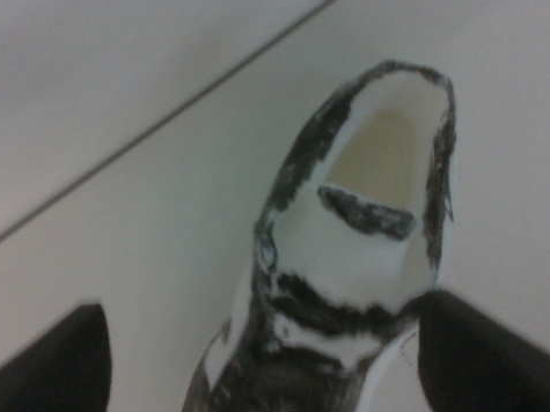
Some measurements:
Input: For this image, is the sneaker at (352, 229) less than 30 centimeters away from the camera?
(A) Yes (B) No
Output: A
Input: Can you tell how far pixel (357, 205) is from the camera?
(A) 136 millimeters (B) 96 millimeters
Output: A
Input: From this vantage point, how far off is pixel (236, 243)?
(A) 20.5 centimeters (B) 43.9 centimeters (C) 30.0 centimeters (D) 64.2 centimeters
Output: A
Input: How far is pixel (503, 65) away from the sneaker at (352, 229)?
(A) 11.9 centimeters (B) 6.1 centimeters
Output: A
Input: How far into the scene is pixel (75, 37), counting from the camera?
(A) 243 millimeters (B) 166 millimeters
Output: B
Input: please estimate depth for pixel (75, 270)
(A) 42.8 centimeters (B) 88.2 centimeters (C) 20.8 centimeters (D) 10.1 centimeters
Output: C
